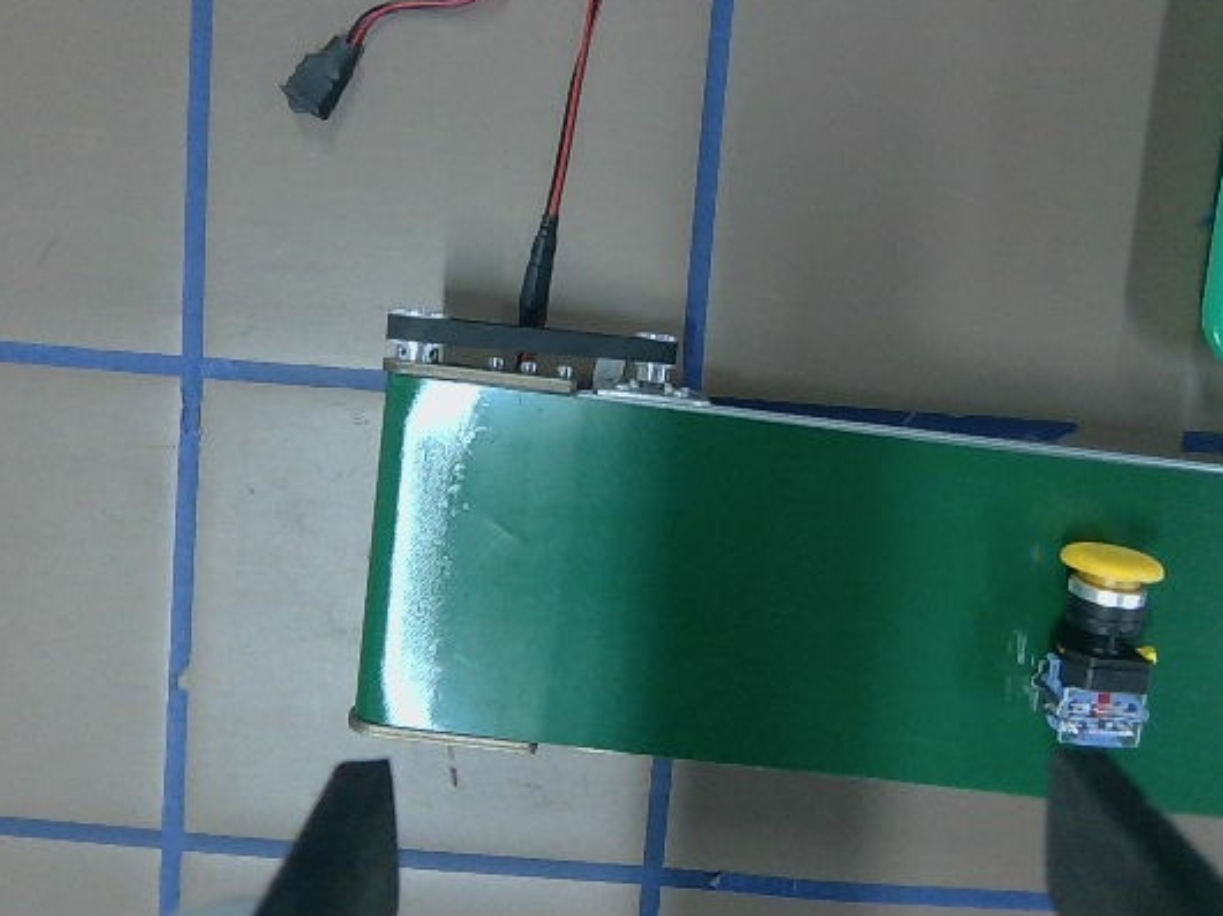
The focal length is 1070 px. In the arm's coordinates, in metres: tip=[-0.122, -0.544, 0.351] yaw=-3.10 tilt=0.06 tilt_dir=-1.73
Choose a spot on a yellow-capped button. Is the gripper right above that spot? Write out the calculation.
Yellow-capped button: pixel (1118, 568)
Spot straight below the gripper: (657, 495)
Offset right in the image ≈ 0.184 m
Offset up in the image ≈ -0.031 m
Image right, in the arm's axes = (cos(yaw), sin(yaw)) = (cos(-3.10), sin(-3.10)) = (-0.999, -0.042)
Image up, in the arm's axes = (-sin(yaw), cos(yaw)) = (0.042, -0.999)
Move = offset right × image right + offset up × image up = 0.184 × (-0.999, -0.042) + (-0.031) × (0.042, -0.999) = (-0.185, 0.023) m
Goal = tip + move = (-0.122, -0.544) + (-0.185, 0.023) = (-0.307, -0.521) m
Length of the move = √((-0.185)² + 0.023²) = 0.186 m
Lined up (within 0.02 m)? 0.186 ≥ 0.02, so no
